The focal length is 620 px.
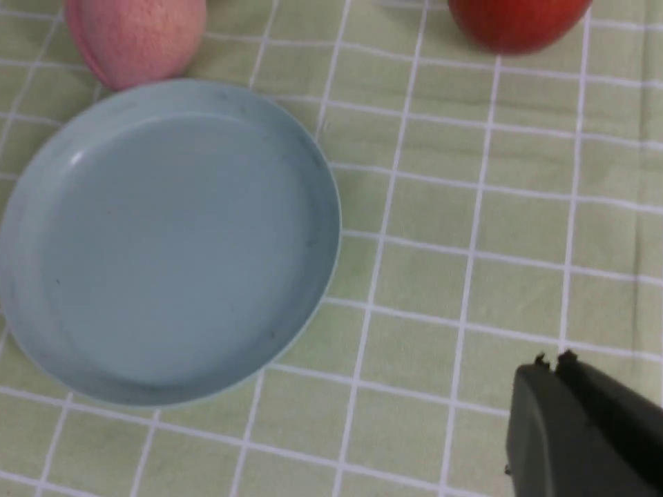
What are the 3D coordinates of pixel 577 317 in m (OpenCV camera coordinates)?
(0.123, 0.035, 0.319)

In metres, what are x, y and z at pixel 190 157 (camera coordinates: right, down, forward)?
(-0.083, -0.054, 0.367)

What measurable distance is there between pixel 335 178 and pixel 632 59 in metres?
0.19

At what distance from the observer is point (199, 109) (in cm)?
37.4

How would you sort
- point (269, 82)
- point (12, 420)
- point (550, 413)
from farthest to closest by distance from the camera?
point (269, 82), point (12, 420), point (550, 413)

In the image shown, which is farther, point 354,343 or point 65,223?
point 65,223

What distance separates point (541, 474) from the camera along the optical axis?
0.268 feet

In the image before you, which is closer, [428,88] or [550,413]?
[550,413]

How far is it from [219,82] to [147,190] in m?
0.08

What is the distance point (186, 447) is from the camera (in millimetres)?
307

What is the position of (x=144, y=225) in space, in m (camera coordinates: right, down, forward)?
(-0.106, -0.013, 0.354)

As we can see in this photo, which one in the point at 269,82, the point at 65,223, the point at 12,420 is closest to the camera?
the point at 12,420

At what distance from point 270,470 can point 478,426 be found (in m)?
0.10

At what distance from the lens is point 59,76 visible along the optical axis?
40.2 cm

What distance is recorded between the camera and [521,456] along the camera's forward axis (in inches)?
3.67

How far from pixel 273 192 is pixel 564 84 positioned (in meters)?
0.18

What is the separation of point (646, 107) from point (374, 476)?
0.829 ft

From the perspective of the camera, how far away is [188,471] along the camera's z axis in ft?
0.99

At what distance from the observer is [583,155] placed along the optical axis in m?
0.35

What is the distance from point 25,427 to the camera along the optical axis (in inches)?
12.44

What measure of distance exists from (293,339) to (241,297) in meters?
0.04

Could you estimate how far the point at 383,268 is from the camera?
0.34 metres

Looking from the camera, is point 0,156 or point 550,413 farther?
point 0,156
